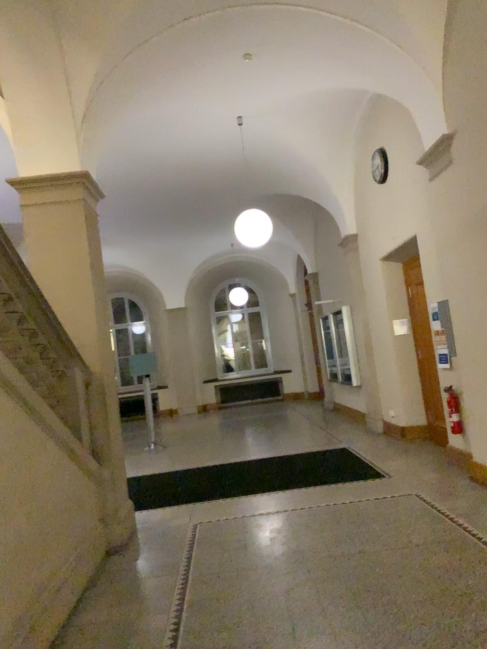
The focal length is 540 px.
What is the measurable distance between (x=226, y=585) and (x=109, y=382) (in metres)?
2.09

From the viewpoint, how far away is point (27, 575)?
2.92 metres

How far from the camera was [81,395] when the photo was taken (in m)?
4.48

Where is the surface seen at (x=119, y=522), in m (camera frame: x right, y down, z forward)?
(-1.11, 1.84, 4.86)

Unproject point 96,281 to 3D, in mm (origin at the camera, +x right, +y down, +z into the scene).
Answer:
(-1315, -325, 4871)

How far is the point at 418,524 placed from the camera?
4148mm

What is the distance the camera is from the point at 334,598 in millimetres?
3156

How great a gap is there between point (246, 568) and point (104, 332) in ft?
7.70

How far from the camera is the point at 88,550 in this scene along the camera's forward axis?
403 cm

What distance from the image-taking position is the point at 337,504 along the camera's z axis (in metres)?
4.86

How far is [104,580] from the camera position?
12.6 feet

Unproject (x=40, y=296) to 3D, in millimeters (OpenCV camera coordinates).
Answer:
(-1458, -150, 3906)

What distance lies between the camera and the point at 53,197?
15.7ft

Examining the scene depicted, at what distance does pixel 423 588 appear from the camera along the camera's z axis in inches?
124

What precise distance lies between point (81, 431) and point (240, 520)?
1609mm
